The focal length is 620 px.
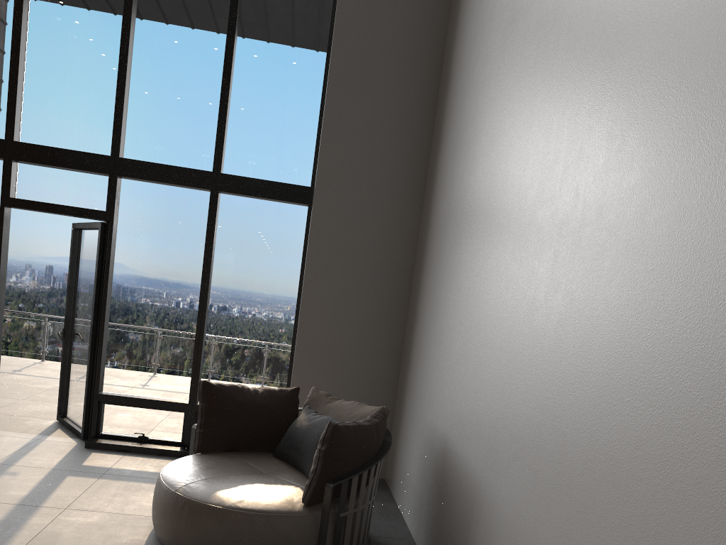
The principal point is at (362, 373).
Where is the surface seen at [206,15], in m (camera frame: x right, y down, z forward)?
(-1.34, -3.07, 5.33)

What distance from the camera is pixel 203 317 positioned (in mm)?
5529

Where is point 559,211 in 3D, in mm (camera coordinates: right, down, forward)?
(785, -645, 2476)

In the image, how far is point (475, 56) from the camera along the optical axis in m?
4.19

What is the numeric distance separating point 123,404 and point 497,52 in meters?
4.14

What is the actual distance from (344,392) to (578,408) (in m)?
3.58

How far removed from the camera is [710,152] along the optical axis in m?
1.58

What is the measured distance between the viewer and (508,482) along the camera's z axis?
267 cm

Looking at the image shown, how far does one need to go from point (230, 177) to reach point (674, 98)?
14.0 ft

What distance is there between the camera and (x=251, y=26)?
538cm

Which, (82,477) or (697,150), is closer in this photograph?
(697,150)

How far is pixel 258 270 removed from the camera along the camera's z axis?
5634 mm

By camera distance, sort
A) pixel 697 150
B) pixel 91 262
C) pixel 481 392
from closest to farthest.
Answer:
1. pixel 697 150
2. pixel 481 392
3. pixel 91 262

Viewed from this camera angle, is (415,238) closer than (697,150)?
No

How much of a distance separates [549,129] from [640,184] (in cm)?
94

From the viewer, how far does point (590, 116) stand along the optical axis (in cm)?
230

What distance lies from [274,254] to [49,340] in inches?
238

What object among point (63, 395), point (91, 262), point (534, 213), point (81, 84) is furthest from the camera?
point (63, 395)

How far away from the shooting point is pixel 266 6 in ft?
17.6

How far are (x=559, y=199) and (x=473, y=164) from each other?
155 cm

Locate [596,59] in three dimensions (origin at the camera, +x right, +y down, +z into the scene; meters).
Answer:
(0.87, -1.16, 2.31)

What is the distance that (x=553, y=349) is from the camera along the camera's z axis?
238cm

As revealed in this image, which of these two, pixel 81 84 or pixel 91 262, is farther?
pixel 91 262
